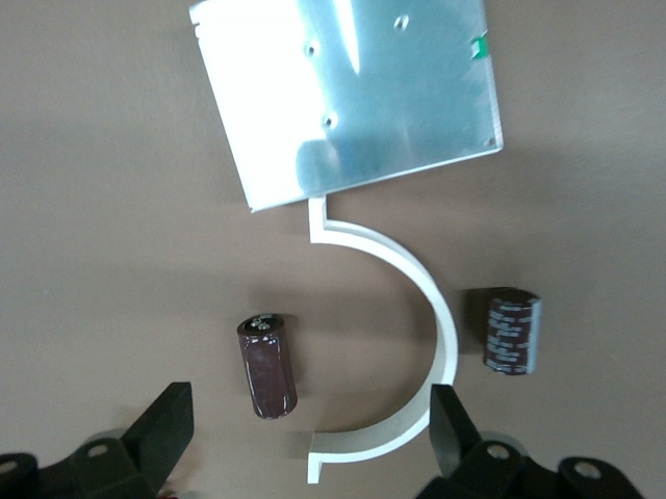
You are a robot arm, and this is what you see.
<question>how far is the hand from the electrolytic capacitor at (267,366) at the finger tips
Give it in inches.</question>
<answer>roughly 3.6 inches</answer>
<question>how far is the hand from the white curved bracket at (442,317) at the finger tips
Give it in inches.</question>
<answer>roughly 4.1 inches</answer>
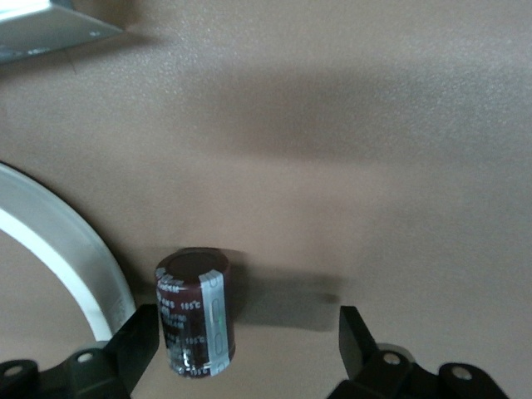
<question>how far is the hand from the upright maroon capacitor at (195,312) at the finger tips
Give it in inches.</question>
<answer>roughly 2.0 inches</answer>
